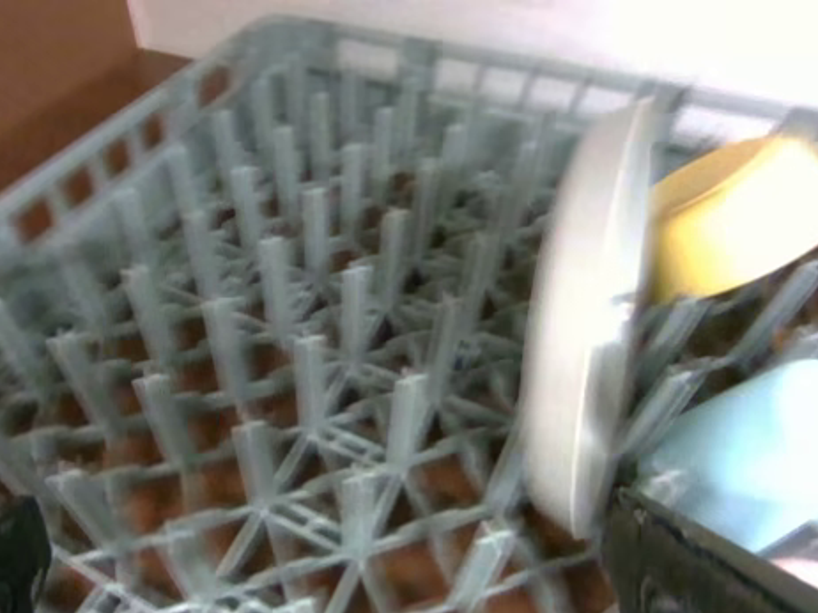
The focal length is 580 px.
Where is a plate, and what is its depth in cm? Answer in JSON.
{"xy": [586, 302], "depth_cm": 18.8}
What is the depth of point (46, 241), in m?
0.387
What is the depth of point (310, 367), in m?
0.298
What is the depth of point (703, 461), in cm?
26.6
